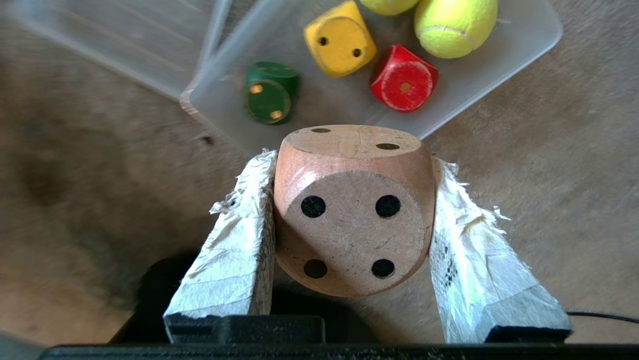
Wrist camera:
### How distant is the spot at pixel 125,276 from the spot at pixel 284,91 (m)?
0.482

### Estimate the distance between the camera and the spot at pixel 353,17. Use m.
0.272

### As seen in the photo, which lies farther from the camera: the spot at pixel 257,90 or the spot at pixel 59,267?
spot at pixel 59,267

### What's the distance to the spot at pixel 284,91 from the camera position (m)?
0.311

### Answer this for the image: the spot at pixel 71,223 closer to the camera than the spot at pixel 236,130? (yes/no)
No.

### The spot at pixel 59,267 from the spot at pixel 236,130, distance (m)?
0.457

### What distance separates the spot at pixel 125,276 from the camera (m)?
0.570

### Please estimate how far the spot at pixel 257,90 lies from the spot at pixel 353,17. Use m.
0.110

